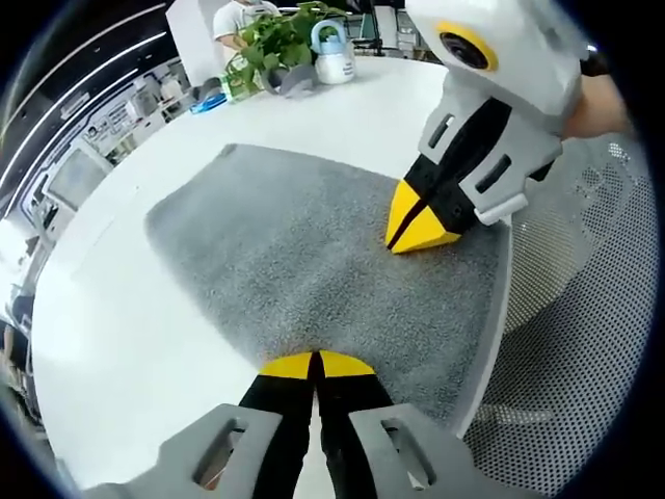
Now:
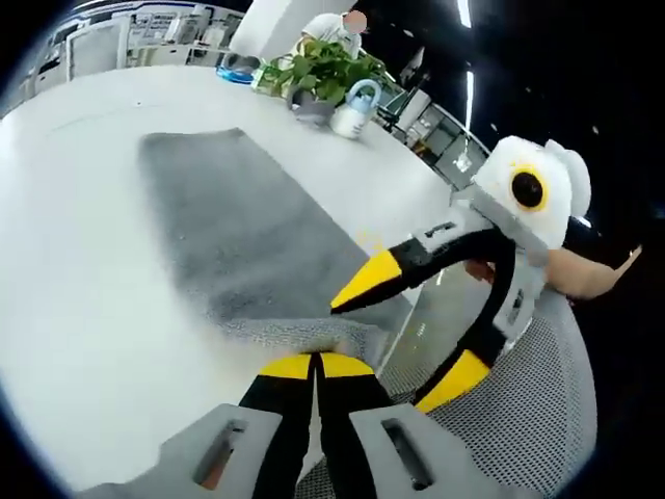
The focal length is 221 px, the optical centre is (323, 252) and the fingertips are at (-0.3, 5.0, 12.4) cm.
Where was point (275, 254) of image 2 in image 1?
[318, 248]
